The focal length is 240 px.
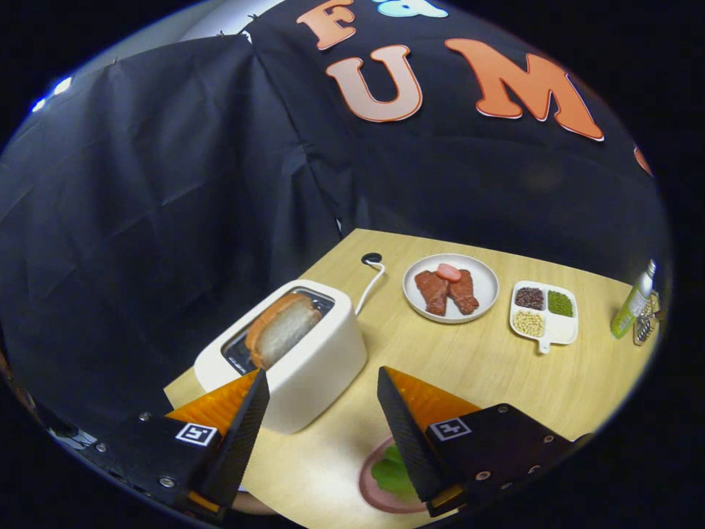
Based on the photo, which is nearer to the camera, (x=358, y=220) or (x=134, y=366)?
(x=134, y=366)

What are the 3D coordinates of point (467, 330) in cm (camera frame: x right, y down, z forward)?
(20.9, 13.0, 38.1)

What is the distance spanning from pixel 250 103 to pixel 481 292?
1.113 meters

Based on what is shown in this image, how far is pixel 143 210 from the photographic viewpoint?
1.736ft

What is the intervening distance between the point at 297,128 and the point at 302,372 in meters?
1.069

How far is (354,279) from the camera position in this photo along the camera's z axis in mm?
580

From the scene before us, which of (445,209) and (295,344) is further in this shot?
(445,209)

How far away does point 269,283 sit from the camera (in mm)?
1033

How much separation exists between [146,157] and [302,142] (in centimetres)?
64.7

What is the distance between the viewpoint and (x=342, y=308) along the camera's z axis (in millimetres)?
275

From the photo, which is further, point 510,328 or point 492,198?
point 492,198

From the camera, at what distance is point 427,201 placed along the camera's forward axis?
748 millimetres

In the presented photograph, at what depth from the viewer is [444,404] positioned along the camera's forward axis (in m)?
0.086

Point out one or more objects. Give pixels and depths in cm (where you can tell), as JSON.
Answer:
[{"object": "divided white tray", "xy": [543, 312]}, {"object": "pale wooden table", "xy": [491, 366], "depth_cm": 30.5}, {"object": "rounded cream toaster", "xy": [300, 360], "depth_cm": 21.9}, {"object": "round plate", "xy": [451, 288], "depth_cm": 45.4}, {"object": "pink plate", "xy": [369, 488]}]

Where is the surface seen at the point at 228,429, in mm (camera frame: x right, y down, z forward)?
(-46, 74, 63)

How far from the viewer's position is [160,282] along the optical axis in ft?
2.050

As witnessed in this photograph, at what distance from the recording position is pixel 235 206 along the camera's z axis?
80.7cm

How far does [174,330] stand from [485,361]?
95.5 cm
